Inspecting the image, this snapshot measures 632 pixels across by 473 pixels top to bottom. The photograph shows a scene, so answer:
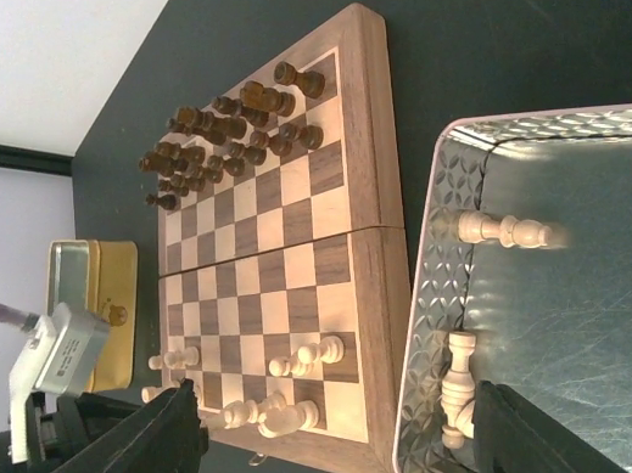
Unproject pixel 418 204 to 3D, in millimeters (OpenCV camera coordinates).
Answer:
(60, -19, 279)

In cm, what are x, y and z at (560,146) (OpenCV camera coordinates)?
(11.3, -4.2, 21.7)

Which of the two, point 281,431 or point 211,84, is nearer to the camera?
point 281,431

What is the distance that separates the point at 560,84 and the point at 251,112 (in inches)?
8.10

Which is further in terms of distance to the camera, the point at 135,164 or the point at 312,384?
the point at 135,164

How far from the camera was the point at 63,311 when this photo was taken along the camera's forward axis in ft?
0.830

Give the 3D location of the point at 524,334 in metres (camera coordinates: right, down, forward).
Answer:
(0.099, 0.047, 0.224)

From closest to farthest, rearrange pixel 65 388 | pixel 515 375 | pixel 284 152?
pixel 515 375, pixel 65 388, pixel 284 152

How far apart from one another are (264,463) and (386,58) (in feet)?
1.026

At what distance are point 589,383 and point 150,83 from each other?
56.7 centimetres

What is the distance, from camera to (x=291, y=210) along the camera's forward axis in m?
0.326

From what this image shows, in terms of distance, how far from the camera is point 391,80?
300mm

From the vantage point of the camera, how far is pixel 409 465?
0.224 metres

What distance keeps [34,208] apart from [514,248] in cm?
84.7

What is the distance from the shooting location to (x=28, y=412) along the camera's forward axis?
0.260 metres

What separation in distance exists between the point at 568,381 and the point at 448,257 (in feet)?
0.249

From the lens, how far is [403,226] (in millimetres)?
282

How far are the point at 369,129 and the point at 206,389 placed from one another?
10.12 inches

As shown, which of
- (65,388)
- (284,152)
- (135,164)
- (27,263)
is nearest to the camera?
(65,388)

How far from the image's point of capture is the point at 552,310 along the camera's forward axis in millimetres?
215

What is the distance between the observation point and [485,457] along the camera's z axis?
0.087 metres

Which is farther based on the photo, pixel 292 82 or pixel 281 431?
pixel 292 82

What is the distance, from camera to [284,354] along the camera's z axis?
324mm
